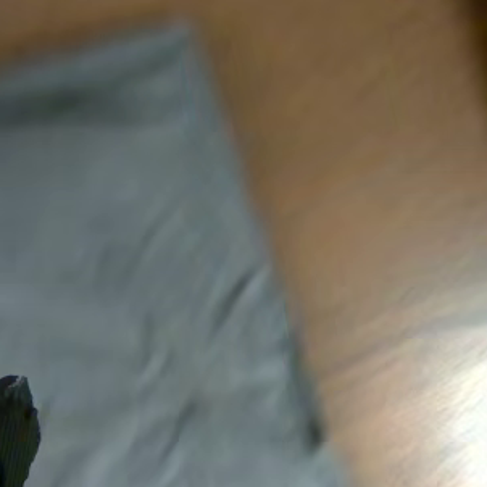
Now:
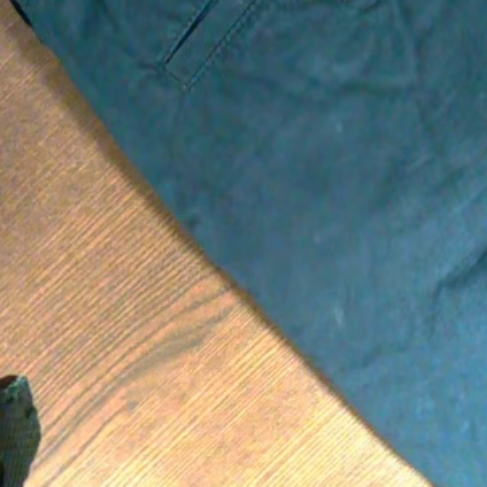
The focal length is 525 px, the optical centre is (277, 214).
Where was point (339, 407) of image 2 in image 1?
out of view
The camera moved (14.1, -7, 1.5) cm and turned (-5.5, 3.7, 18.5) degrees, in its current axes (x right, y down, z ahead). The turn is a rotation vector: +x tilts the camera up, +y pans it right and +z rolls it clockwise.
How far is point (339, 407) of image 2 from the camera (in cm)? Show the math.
Match in image 1: out of view, so can't triangulate
Depth ≈ 26.3 cm
